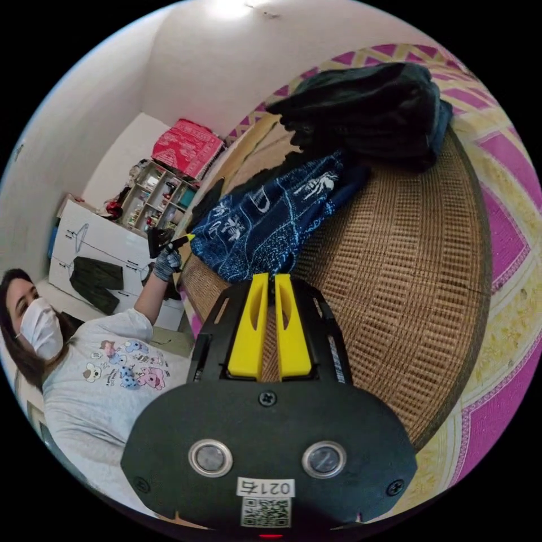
What's the depth of pixel (191, 267) in this frame in cm?
Answer:
69.6 centimetres
Which sits further from the lens, pixel (253, 148) or pixel (348, 327)?
Answer:
pixel (253, 148)
Pixel (359, 213) from pixel (384, 214), distance in cm?
Answer:
4.3 centimetres
Compute the depth of pixel (131, 283) in camera coordinates. Answer in cm.
Answer:
195.9 centimetres
How far apart, point to point, are pixel (253, 148) and pixel (348, 327) in cm?
Answer:
107.4 centimetres
For this image, determine the depth of pixel (175, 183). Answer in cm.
Answer:
232.5 centimetres
What is the distance between the camera and pixel (359, 213) in cm?
Answer:
22.7 centimetres
Pixel (191, 267) from pixel (131, 283), distance in cm?
Answer:
227.4 centimetres
